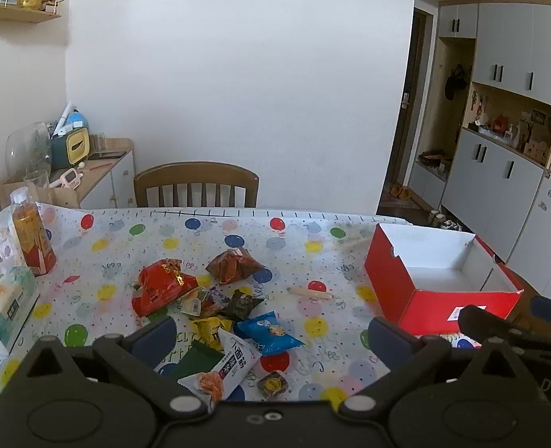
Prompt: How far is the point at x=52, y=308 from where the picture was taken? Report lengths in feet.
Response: 1.3

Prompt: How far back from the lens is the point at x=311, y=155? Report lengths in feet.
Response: 4.6

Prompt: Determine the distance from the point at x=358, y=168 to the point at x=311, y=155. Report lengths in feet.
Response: 0.9

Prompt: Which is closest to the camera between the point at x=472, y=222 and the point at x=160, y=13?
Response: point at x=160, y=13

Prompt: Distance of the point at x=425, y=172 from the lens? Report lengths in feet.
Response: 9.2

